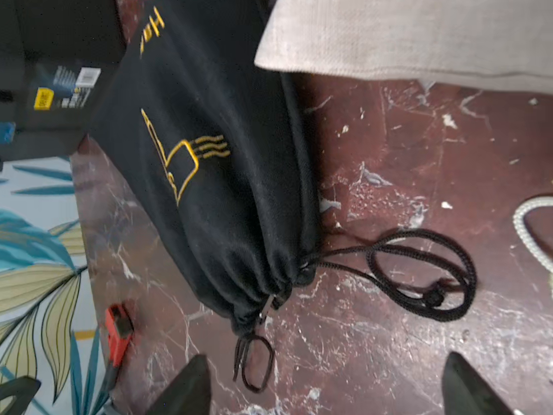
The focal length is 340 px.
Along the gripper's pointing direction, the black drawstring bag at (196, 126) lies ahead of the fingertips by 5 inches.
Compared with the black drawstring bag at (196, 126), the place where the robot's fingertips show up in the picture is lower.
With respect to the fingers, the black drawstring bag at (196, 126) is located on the left.
